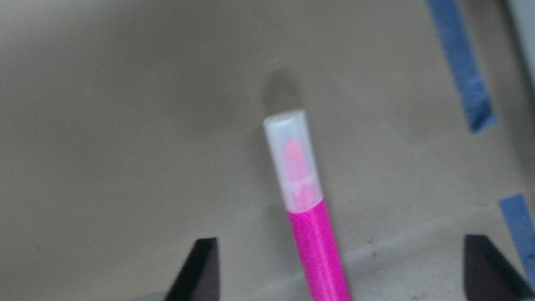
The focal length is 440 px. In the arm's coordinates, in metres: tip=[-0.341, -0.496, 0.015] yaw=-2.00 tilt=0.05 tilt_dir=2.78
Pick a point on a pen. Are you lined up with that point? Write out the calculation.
Pen: at (307, 222)
Going straight down, the gripper lands at: (335, 223)
Gap right in the picture ≈ -0.012 m
Gap up in the picture ≈ 0.004 m
Picture right, in the arm's axes = (cos(yaw), sin(yaw)) = (cos(-2.00), sin(-2.00)) = (-0.416, -0.909)
Picture up, in the arm's axes = (-sin(yaw), cos(yaw)) = (0.909, -0.416)
Move = gap right × picture right + gap up × picture up = -0.012 × (-0.416, -0.909) + 0.004 × (0.909, -0.416) = (0.009, 0.009) m
Goal = tip + move = (-0.341, -0.496) + (0.009, 0.009) = (-0.332, -0.487) m
Distance to move = √(0.009² + 0.009²) = 0.013 m
Lined up (within 0.02 m)? 0.013 < 0.02, so yes
